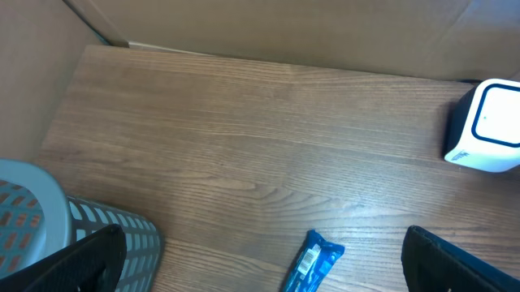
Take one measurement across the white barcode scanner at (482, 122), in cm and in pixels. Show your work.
Physical span ≈ 14.0 cm
Endpoints: (482, 82), (482, 169)
Apparent span = 169 - 82 = 87 px
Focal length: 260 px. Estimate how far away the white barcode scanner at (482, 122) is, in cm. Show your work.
Distance = focal length * physical span / apparent span = 260 * 14.0 / 87 = 41.8 cm
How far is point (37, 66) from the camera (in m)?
0.560
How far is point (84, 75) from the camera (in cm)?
60.7
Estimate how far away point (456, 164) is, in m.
0.445
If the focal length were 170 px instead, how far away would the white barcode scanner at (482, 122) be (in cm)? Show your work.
Distance = focal length * physical span / apparent span = 170 * 14.0 / 87 = 27.4 cm
